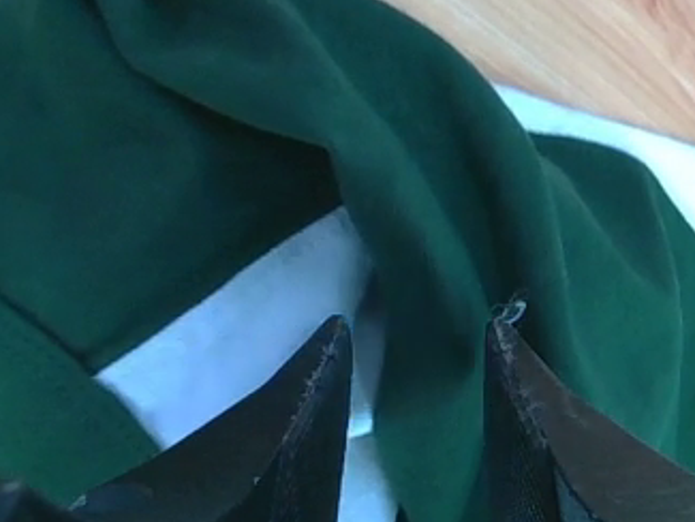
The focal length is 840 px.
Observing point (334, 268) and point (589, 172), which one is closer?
point (334, 268)

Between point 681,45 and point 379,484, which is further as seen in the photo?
point 681,45

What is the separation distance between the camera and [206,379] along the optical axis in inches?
5.91

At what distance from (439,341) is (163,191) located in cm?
5.6

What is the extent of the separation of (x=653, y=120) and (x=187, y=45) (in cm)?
15.5

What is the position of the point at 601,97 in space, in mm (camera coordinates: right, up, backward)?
(73, 47, -234)

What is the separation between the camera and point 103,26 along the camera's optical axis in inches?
5.74

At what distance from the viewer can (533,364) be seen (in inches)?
4.86

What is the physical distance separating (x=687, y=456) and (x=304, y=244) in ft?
0.449

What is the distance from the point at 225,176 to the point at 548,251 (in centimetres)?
6.2

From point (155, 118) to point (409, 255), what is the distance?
0.050 meters

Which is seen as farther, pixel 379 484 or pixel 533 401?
pixel 379 484

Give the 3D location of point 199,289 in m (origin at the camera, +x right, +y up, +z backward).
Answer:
(-0.026, -0.005, -0.151)

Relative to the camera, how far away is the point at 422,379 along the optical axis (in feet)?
0.513

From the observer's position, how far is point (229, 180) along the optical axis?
0.152m

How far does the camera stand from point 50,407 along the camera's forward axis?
0.477 feet

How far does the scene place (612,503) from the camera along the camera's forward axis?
74mm

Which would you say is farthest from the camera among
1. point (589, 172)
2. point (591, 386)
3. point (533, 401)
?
point (589, 172)

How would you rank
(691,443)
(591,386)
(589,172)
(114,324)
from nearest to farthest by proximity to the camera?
(114,324) → (591,386) → (589,172) → (691,443)

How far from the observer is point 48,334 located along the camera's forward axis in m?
0.145

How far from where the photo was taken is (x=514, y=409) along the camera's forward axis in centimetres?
10.6

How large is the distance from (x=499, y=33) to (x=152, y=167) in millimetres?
110

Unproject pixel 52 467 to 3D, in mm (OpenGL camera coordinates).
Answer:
(-50, -35, -148)
